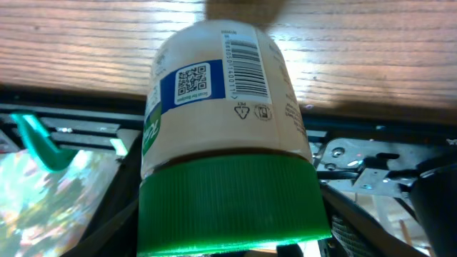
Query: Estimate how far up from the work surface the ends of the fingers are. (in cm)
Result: 11
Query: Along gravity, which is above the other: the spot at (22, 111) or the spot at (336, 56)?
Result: spot at (22, 111)
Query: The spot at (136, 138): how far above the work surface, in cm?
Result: 2
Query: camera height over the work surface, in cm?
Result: 15
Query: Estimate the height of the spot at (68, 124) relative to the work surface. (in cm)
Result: 2
